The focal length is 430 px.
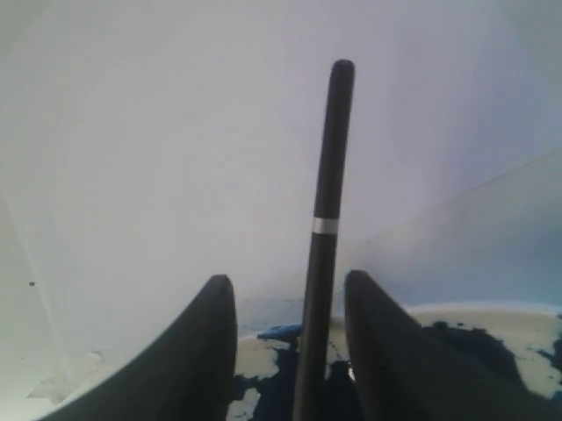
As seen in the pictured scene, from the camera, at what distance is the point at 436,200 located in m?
0.170

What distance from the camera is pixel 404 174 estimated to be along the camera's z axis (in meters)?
0.175

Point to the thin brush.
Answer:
(325, 174)

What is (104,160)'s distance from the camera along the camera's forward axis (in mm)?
255

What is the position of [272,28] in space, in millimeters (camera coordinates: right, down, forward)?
(-3, -75, 199)

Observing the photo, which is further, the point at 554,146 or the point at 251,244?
the point at 251,244

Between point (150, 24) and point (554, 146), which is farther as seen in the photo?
point (150, 24)

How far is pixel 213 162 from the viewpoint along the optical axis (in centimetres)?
21.8

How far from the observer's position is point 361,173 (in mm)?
183

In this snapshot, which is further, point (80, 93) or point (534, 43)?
point (80, 93)

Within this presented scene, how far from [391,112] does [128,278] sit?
0.173 metres

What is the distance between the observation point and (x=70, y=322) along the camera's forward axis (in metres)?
0.277

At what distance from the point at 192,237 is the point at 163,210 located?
0.024 metres

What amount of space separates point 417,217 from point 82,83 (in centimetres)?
20.7

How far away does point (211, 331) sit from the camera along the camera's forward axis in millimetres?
90

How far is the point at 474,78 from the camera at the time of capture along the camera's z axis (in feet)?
0.529

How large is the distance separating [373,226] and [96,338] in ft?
0.618

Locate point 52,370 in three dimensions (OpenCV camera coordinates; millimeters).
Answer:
(-150, 118, 288)
